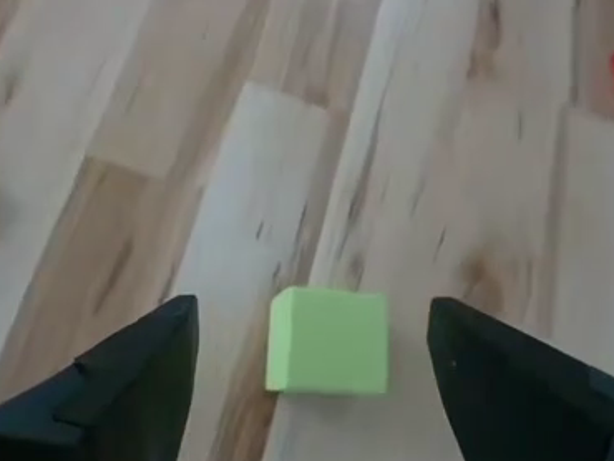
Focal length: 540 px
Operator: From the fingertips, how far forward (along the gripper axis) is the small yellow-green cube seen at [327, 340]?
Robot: 1.5 in
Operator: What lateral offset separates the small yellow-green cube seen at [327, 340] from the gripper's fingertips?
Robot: 0.2 in to the right
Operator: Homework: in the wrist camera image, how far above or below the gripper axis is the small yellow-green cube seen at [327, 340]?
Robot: 1.1 in down
